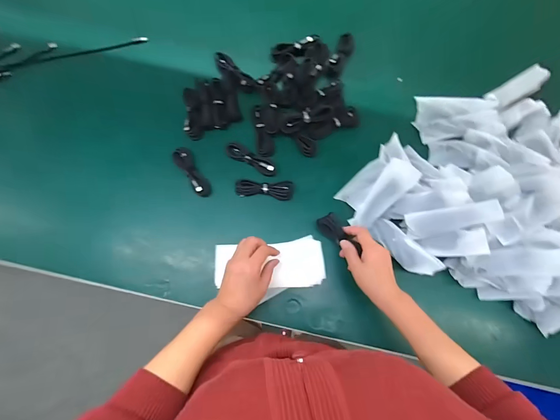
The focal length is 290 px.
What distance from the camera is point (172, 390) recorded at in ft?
1.071

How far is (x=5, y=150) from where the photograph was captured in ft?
1.778

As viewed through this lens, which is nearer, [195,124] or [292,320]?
[292,320]

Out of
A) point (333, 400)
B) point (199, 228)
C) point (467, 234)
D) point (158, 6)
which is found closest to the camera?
point (333, 400)

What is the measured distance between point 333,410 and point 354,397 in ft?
0.064

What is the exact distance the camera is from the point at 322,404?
200 millimetres

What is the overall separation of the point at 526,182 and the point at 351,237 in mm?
357

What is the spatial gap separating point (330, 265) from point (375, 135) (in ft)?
0.959

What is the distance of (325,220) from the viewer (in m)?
0.524

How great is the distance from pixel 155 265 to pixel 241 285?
206 mm

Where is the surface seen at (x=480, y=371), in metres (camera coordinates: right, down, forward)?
(0.249, 0.201, 0.355)

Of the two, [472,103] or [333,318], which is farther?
[472,103]

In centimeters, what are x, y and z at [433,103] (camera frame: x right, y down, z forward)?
(32.9, -22.8, 61.4)

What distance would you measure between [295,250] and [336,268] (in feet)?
0.267

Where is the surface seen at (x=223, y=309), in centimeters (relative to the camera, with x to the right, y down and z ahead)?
(-8.1, 14.3, 40.9)

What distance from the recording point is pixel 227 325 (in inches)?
15.96

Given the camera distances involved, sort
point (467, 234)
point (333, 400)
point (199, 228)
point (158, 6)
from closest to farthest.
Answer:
point (333, 400) → point (467, 234) → point (199, 228) → point (158, 6)

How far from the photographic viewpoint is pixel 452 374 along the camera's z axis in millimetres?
356

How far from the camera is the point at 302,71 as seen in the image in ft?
1.990

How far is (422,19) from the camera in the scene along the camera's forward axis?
31.56 inches

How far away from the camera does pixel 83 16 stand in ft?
2.211

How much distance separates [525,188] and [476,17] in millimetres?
481

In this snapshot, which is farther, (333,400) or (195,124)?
(195,124)
